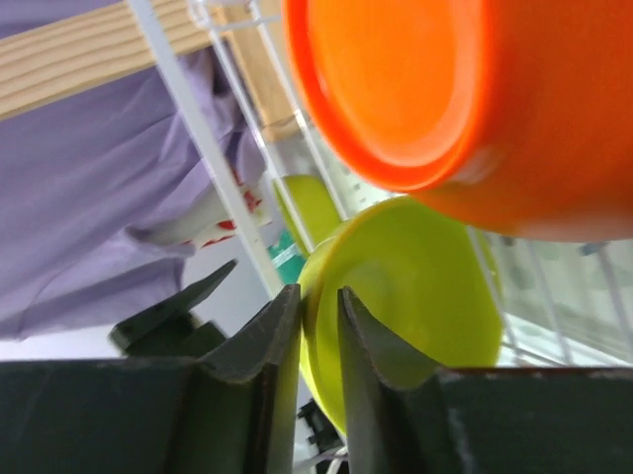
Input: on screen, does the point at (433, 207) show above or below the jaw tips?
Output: Above
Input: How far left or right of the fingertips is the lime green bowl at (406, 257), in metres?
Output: Right 0.043 metres
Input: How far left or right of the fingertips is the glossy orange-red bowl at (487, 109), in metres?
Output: Right 0.021 metres
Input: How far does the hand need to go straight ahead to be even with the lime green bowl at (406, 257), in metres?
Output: 0.039 metres
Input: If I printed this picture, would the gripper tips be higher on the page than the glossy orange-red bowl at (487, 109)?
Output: No
